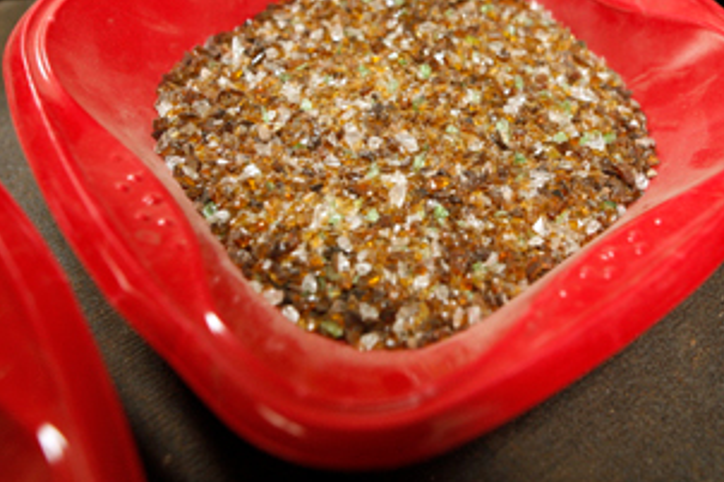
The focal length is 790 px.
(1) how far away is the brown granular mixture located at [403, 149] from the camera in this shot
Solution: 21.2 cm
